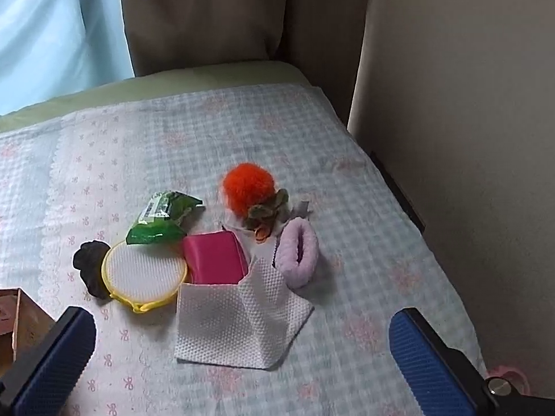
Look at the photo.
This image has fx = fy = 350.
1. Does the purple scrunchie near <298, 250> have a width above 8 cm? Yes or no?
no
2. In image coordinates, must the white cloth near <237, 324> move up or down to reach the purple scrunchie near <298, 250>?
up
